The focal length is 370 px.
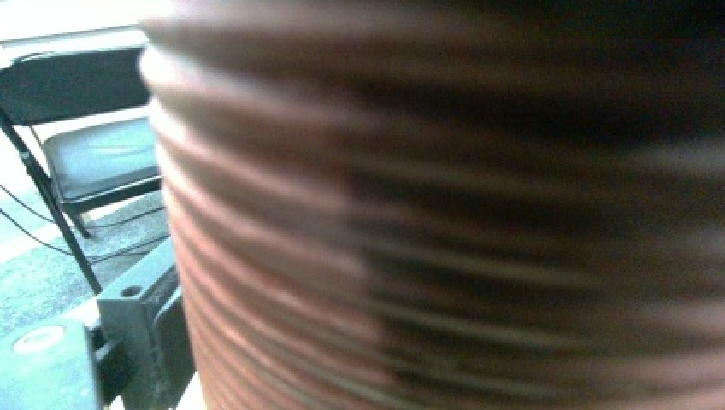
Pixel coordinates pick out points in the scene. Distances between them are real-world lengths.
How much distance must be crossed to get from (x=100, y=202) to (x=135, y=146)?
0.753 ft

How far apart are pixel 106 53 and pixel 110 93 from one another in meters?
0.114

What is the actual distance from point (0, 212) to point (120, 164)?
528 millimetres

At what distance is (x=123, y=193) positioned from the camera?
0.994m

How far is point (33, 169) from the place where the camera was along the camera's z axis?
90.7 cm

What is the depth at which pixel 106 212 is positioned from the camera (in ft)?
4.869

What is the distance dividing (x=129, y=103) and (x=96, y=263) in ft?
2.165

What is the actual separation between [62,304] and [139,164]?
1.729ft

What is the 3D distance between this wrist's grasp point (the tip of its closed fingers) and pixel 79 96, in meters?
1.020

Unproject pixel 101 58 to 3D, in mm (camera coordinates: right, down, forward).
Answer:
(-567, -319, 800)

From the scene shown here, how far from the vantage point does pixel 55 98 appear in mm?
817

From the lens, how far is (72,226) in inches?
54.75

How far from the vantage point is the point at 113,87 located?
0.873m

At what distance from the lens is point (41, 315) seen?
1110mm

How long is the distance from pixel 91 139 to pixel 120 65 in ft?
1.369

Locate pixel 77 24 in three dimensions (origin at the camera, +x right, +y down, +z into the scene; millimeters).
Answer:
(-922, -585, 1191)

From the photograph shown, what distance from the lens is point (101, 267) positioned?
126.2cm

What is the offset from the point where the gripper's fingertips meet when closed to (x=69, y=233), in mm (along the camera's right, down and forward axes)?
(-796, 67, 872)

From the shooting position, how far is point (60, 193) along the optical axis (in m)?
0.936

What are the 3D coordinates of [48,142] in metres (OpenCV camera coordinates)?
(-0.931, -0.186, 1.091)
